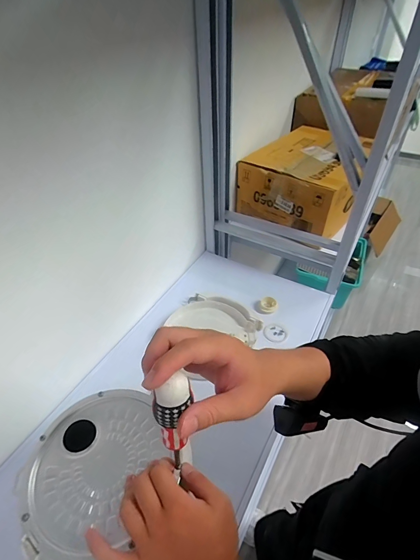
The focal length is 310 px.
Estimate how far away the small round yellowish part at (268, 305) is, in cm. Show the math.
Edge pixels: (258, 305), (277, 305)
Actual size: about 4.9 cm
Size in the image = 277 - 258 = 19 px
Distance = focal length * actual size / size in the image = 310 * 4.9 / 19 = 79.9 cm
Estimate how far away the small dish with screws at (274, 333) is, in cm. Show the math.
Edge pixels: (263, 333), (287, 333)
Actual size: about 6.0 cm
Size in the image = 287 - 263 = 24 px
Distance = focal length * actual size / size in the image = 310 * 6.0 / 24 = 77.5 cm
